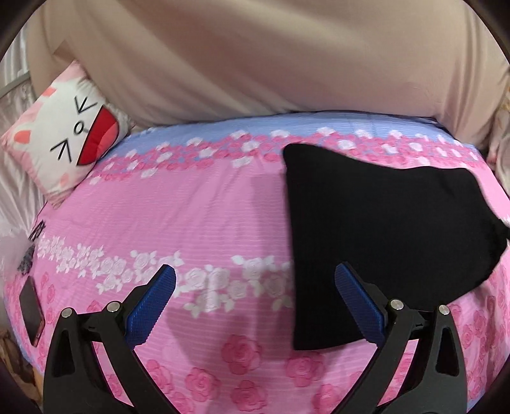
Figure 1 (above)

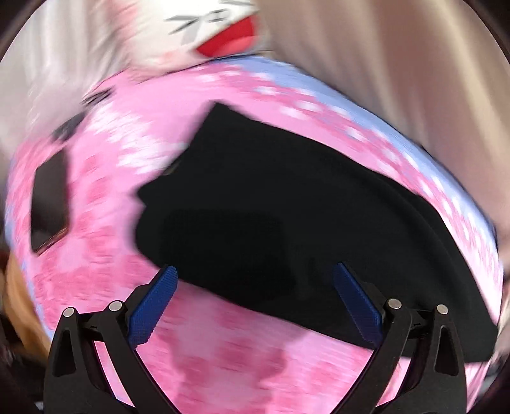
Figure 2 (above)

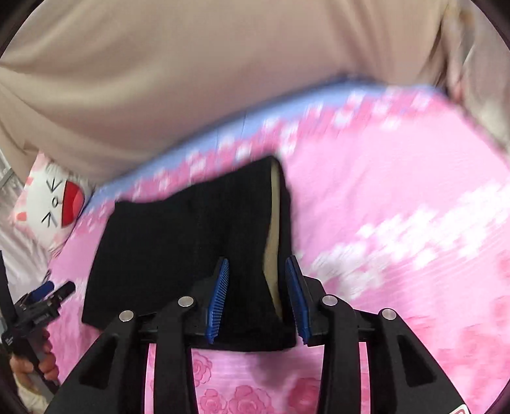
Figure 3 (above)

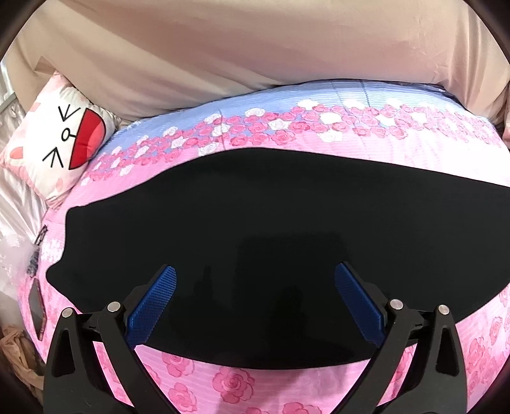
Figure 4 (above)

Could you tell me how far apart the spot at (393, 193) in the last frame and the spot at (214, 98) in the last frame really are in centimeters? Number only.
41.2
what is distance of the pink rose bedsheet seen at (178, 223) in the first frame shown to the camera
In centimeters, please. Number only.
25.1
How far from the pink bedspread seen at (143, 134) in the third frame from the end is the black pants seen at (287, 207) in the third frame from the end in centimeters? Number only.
21.2
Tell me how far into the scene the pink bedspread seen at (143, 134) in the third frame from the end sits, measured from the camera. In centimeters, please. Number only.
22.5
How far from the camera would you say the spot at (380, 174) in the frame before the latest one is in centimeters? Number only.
21.4
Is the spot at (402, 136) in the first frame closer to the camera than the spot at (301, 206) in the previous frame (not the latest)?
No.
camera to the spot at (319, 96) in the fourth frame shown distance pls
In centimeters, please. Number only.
32.8
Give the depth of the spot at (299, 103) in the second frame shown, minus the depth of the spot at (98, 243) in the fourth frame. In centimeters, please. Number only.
11.3
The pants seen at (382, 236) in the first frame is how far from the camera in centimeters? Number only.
18.4
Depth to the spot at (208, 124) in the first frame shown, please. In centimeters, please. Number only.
47.1
